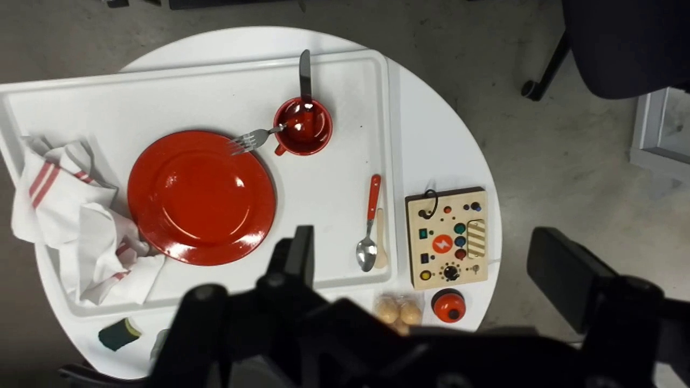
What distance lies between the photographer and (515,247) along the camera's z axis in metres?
1.629

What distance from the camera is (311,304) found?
0.104m

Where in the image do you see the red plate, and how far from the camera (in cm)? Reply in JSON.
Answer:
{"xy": [199, 199], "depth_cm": 71.6}

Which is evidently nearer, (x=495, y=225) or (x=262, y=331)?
(x=262, y=331)

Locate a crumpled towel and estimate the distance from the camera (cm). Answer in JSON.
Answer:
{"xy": [102, 263], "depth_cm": 66.4}

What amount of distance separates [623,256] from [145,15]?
80.76 inches

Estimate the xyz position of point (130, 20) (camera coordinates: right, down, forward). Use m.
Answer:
(-0.705, -0.574, 1.300)

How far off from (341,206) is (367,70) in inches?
9.74

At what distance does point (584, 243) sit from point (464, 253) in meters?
1.169

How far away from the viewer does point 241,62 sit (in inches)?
25.19

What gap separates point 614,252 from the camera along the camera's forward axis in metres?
1.664

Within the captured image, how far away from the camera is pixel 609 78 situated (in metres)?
0.924

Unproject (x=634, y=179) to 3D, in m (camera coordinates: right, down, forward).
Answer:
(1.146, -0.061, 1.564)

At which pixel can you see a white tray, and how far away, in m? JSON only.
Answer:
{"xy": [334, 178], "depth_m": 0.722}

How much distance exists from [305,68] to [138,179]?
14.35 inches

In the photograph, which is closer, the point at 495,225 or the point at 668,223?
the point at 495,225

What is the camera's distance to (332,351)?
0.090 meters

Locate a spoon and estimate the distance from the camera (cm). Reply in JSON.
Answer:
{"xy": [366, 253], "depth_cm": 75.8}

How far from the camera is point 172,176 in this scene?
2.284 feet

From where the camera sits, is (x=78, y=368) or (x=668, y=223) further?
(x=668, y=223)

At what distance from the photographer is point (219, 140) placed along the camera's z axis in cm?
66.9
